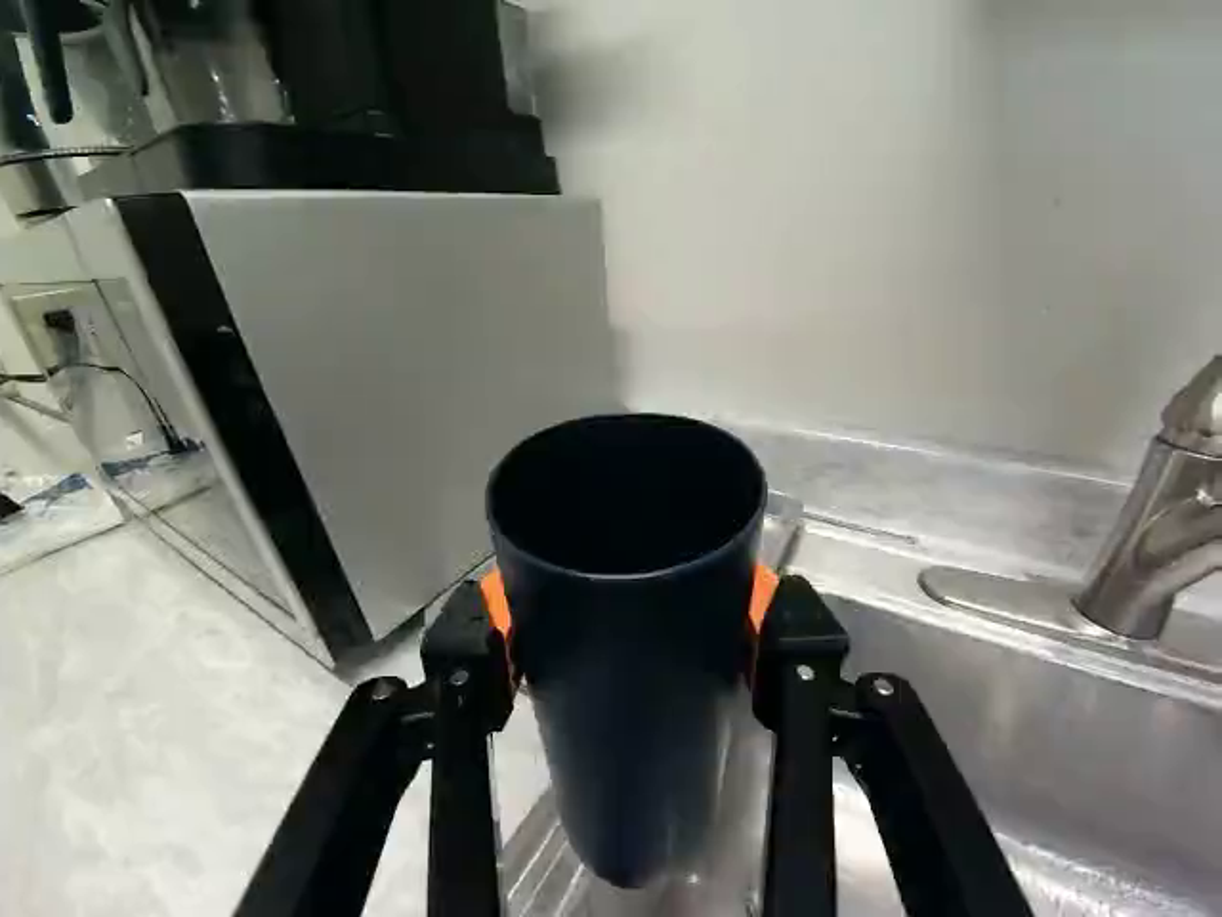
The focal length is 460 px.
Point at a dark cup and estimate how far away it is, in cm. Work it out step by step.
Position in the image: (625, 516)
Edges: (575, 848), (638, 415)
Span in pixels = sqrt((638 - 575)**2 + (848 - 415)**2) = 438 px
Physical span ~ 16.2 cm
Depth = focal length * physical span / span in pixels = 460 * 16.2 / 438 = 17.0 cm
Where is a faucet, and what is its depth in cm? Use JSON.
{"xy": [1121, 583], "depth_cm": 32.0}
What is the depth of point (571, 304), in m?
0.452
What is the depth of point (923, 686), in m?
0.388
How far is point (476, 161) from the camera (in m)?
0.359
